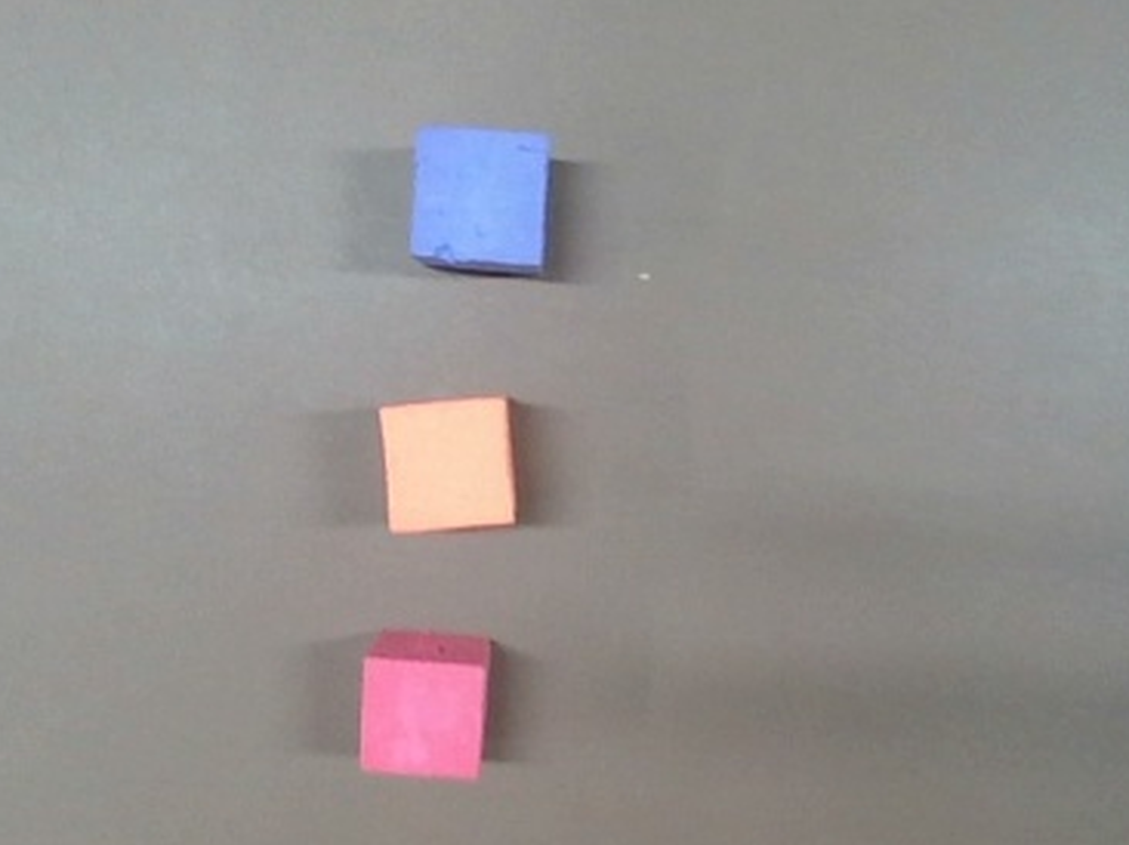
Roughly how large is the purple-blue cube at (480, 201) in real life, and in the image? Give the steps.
Real span ~ 6.3 cm
Opposite edges: (477, 269), (484, 130)
Span in pixels = sqrt((484 - 477)**2 + (269 - 130)**2) = 139 px
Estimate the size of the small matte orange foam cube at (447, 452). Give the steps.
Real span ~ 5.9 cm
Opposite edges: (443, 403), (454, 529)
Span in pixels = sqrt((454 - 443)**2 + (529 - 403)**2) = 126 px
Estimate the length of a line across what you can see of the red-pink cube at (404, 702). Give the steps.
Real span ~ 6.1 cm
Opposite edges: (361, 698), (484, 710)
Span in pixels = sqrt((484 - 361)**2 + (710 - 698)**2) = 124 px
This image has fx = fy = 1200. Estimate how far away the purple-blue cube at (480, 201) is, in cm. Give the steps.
Depth = focal length * real span / span in pixels = 1200 * 6.3 / 139 = 54.4 cm
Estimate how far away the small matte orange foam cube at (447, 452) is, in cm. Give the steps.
Depth = focal length * real span / span in pixels = 1200 * 5.9 / 126 = 56.2 cm
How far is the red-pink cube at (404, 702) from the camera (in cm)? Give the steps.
Depth = focal length * real span / span in pixels = 1200 * 6.1 / 124 = 59.0 cm
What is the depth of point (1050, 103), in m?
0.600
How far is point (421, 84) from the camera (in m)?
0.599
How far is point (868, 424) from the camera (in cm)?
62.9
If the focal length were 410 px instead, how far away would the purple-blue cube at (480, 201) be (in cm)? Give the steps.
Depth = focal length * real span / span in pixels = 410 * 6.3 / 139 = 18.6 cm
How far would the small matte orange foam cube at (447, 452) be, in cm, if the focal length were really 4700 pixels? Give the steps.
Depth = focal length * real span / span in pixels = 4700 * 5.9 / 126 = 220.1 cm
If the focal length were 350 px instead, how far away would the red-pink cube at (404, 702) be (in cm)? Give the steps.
Depth = focal length * real span / span in pixels = 350 * 6.1 / 124 = 17.2 cm
